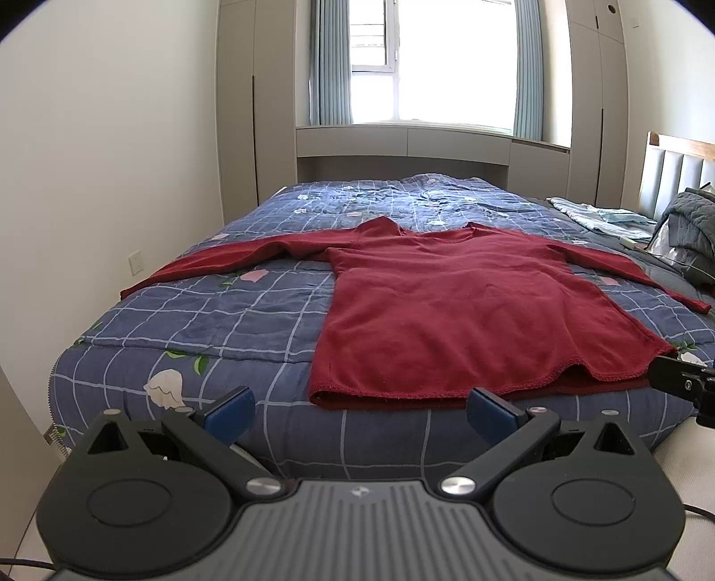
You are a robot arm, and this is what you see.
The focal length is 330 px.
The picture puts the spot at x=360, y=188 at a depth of 131 cm.
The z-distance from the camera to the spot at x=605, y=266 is 49 cm.
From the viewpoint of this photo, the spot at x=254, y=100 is 172 cm away.
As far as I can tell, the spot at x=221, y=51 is 154 cm from the camera.
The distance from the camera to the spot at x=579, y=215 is 110 cm.
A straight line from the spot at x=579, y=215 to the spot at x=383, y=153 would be 124 cm long.
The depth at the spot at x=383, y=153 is 189 cm.
